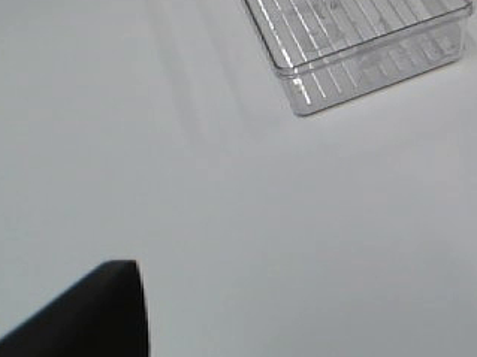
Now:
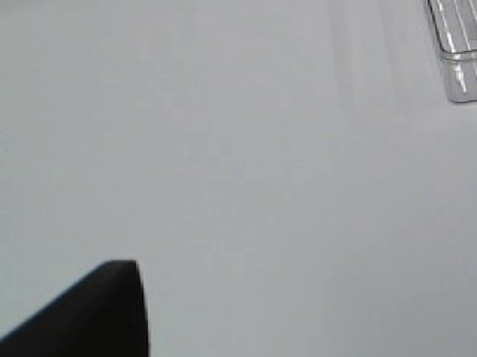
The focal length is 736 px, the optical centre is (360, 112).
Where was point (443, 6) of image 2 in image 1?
[273, 24]
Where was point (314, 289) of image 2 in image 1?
[194, 333]
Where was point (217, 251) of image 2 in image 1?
hidden
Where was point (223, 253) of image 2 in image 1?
hidden
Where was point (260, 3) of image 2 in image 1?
[85, 55]
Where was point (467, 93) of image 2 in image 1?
[311, 104]
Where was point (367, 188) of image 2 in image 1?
[230, 220]
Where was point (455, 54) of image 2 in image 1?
[293, 68]
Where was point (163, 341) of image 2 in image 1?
out of view
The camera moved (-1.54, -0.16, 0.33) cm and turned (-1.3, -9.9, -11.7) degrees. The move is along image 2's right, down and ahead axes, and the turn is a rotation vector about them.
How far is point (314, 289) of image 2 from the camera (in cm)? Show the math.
In image 1: (194, 333)
Lens distortion: small
Without the rotation = (194, 333) rotated by (1.3, 9.9, 11.7) degrees = (286, 285)
Shift in x = 286 − 314 = -28 px
Pixels from centre = 286 − 360 = -74 px
Depth = (focal length × move right − pixels from centre × move ahead) / shift = (736 × (-1.54) − (-74) × 0.33) / (-28) = (-1133.44 − (-24.42)) / (-28) = -1109.02 / (-28) = 39.6 cm
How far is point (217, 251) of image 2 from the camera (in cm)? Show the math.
In image 1: hidden, so can't triangulate
Depth by eye ≈ 41.6 cm
